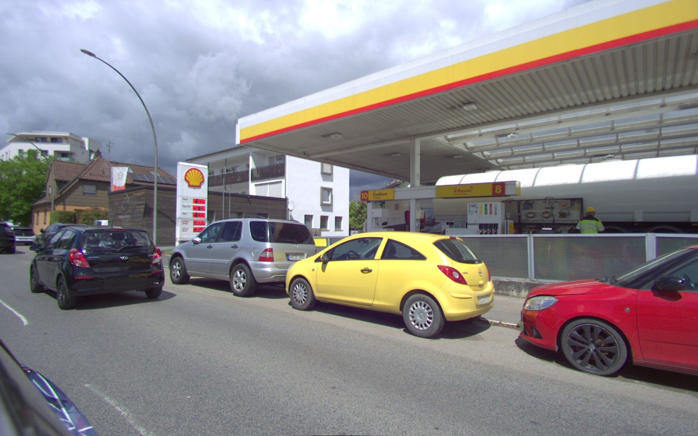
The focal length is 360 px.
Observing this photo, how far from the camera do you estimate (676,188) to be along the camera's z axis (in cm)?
1054

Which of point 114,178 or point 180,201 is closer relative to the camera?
point 180,201

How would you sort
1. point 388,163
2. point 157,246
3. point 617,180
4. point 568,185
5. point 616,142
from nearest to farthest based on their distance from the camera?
point 157,246, point 617,180, point 568,185, point 616,142, point 388,163

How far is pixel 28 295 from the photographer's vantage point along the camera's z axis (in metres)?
7.63

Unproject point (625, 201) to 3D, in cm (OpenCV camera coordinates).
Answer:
(880, -45, 1133)

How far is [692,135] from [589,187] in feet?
22.6

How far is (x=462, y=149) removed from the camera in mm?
17106

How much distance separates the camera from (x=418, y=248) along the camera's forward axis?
5.33m

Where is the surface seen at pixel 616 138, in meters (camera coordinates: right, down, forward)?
(11.99, -3.34, 15.93)

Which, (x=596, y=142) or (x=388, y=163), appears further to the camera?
(x=388, y=163)

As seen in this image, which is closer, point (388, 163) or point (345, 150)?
point (345, 150)

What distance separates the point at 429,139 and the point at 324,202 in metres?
20.3

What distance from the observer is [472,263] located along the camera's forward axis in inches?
209

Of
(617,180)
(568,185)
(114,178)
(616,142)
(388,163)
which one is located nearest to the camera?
(617,180)

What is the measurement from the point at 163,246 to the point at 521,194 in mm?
11159

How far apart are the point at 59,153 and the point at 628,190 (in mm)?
94539

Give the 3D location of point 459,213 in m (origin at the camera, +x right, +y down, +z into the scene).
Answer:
(4.75, -0.12, 14.87)

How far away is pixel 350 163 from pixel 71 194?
109ft

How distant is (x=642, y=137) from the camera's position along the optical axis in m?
15.3

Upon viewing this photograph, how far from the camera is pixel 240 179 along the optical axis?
35.0m

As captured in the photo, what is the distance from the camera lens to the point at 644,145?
677 inches

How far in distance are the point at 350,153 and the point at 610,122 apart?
1064cm

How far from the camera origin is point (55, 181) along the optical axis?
3847cm
